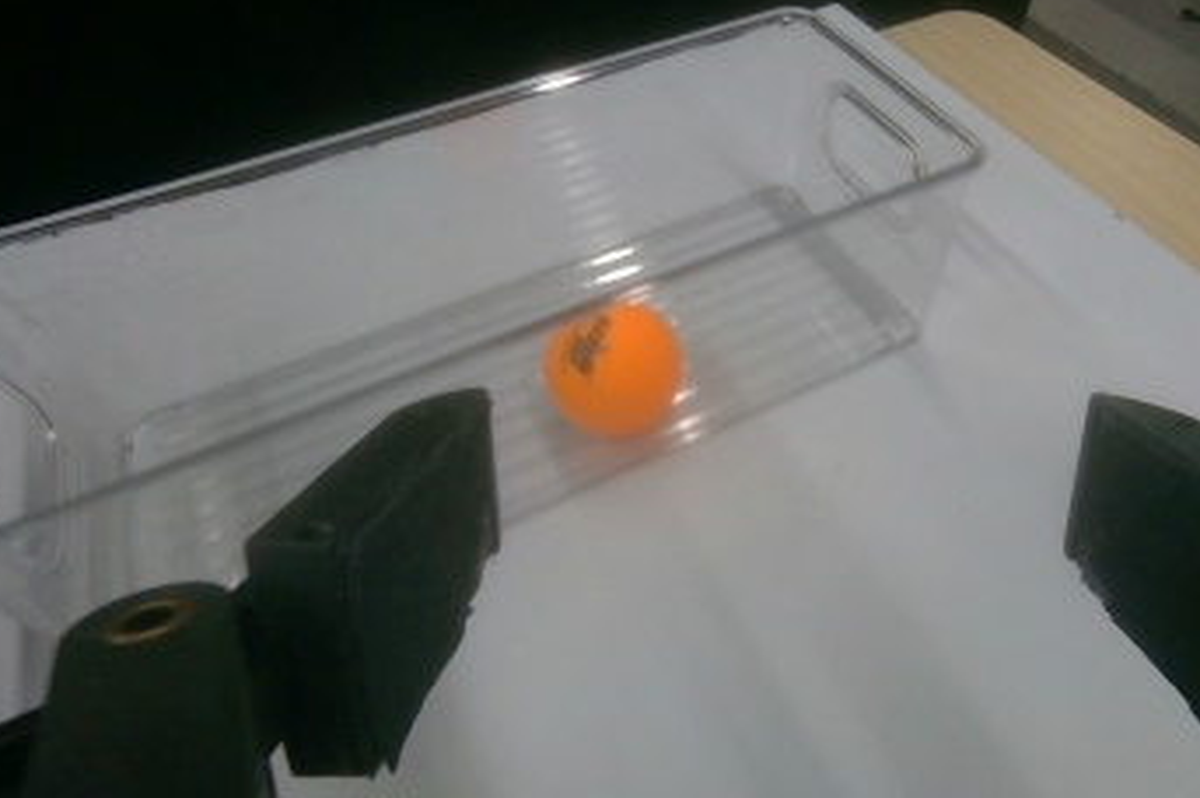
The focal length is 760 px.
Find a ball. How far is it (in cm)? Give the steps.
Location: (610, 369)
Opposite edges: (554, 407), (679, 344)
Span in pixels = √((679 − 554)² + (407 − 344)²) = 140 px
Real span ≈ 3.8 cm
Depth = focal length × real span / span in pixels = 760 × 3.8 / 140 = 20.6 cm
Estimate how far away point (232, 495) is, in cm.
16.5
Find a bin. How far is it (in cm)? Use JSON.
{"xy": [407, 222], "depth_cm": 24.0}
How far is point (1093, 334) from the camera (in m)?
0.26
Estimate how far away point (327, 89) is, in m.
1.02
